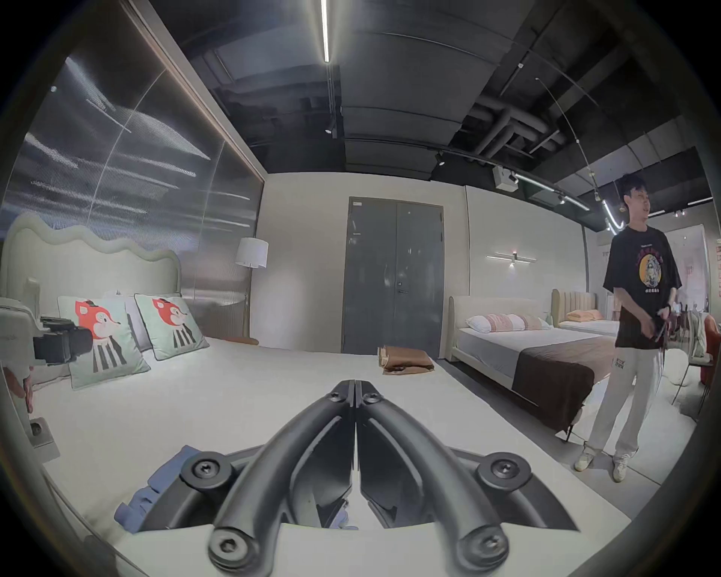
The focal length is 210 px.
| depth to the spot at column 237, row 208 | 7.6 feet |
| range to the spot at column 439, row 180 | 10.1 feet |
| lens-to-spot at column 438, row 111 distance | 5.2 feet |
| the spot at column 247, row 120 depth value | 8.3 feet |
